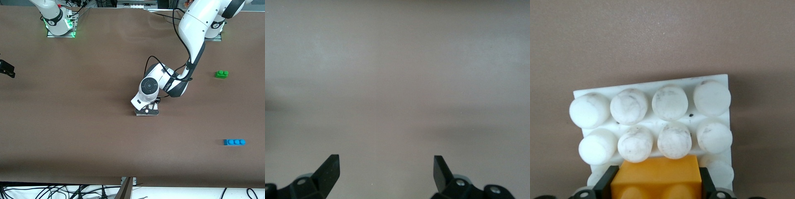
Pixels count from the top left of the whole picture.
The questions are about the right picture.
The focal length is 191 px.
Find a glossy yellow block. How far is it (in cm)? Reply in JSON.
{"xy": [657, 185], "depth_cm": 11.7}
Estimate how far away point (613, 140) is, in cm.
14.4
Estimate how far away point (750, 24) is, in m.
0.145
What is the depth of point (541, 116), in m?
0.166
